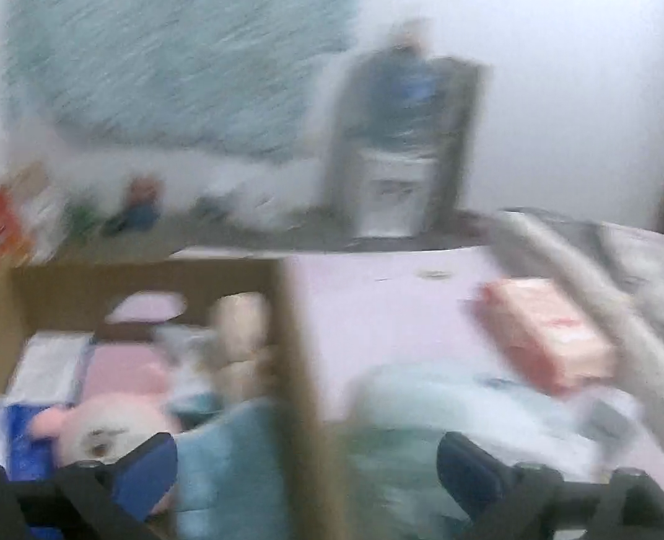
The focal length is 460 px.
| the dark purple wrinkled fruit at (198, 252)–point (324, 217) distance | Not visible. |
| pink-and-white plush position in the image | (105, 436) |
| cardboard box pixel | (303, 405) |
